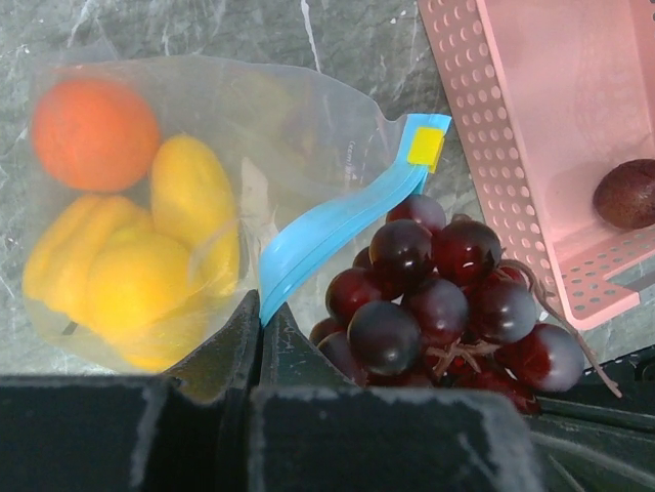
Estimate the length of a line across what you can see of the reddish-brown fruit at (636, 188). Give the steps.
Actual span ~ 5.9 cm
Edges: (627, 161), (650, 226)
Apparent span = sqrt((650 - 627)**2 + (226 - 161)**2) = 69 px
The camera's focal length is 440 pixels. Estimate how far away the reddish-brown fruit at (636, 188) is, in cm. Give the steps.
Depth = focal length * actual span / apparent span = 440 * 5.9 / 69 = 37.6 cm
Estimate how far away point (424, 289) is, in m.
0.13
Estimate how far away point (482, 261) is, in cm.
13.1
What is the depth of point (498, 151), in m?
0.33
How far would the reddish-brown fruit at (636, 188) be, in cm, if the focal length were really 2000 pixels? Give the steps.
Depth = focal length * actual span / apparent span = 2000 * 5.9 / 69 = 171.0 cm
